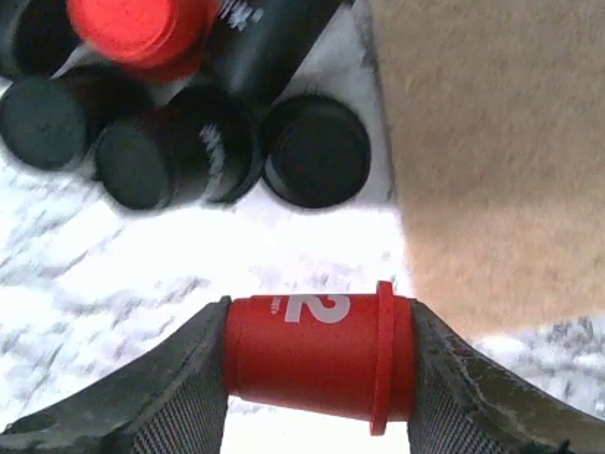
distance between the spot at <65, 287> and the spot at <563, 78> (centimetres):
17.6
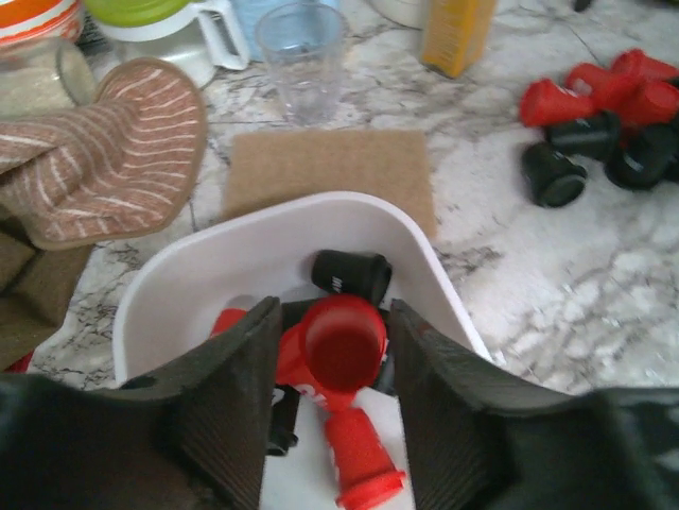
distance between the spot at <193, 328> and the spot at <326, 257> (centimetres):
9.3
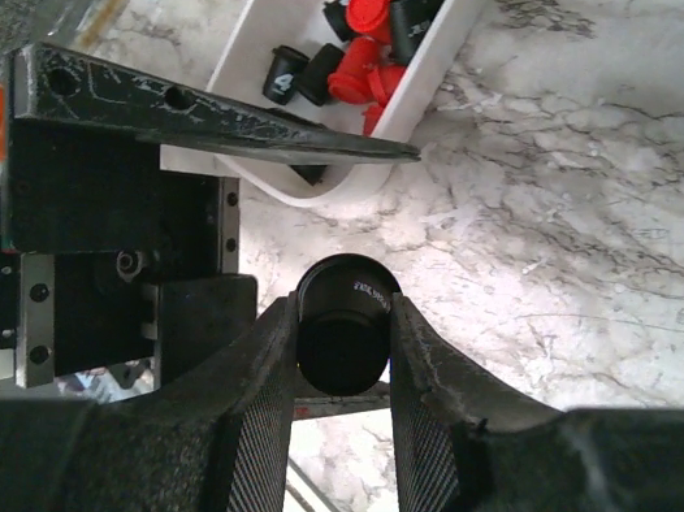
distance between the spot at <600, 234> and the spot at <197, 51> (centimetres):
41.1
